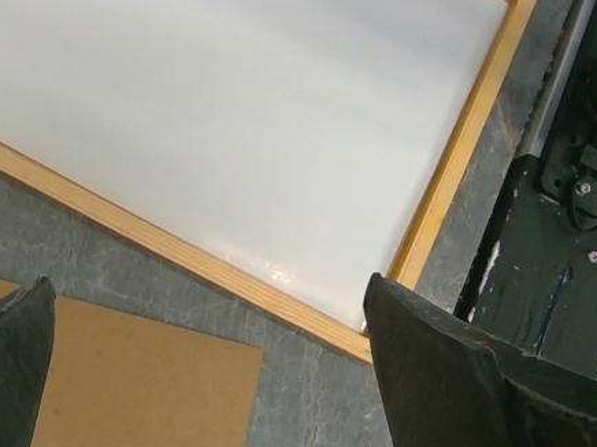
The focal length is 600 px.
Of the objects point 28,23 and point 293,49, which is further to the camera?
point 293,49

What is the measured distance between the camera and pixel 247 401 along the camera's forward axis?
41.3cm

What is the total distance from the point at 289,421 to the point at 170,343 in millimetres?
101

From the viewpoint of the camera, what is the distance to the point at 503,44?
0.489 m

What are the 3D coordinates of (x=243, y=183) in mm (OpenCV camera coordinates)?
(-41, -29, 429)

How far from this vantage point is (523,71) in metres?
0.512

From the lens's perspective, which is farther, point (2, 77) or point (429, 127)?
point (429, 127)

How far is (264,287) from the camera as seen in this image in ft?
1.369

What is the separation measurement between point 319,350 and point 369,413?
58mm

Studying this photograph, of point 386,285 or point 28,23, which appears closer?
point 386,285

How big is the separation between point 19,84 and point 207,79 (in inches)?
5.27

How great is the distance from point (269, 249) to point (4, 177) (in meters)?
0.192

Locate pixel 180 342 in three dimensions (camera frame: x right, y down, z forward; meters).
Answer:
(-0.083, 0.083, 0.405)

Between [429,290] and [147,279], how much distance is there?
21.1cm

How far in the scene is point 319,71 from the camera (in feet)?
1.502

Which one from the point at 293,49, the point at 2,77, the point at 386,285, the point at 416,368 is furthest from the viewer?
the point at 293,49

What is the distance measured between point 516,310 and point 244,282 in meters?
0.215

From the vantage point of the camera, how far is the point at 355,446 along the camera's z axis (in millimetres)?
433

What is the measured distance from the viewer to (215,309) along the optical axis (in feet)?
1.368

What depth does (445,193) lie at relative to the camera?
0.457 meters

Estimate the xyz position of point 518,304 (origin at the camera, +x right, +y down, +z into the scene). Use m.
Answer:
(0.166, 0.062, 0.481)

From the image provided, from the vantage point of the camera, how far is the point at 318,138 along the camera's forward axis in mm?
450

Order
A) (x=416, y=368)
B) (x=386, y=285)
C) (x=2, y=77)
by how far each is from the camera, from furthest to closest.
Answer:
(x=2, y=77) > (x=386, y=285) > (x=416, y=368)
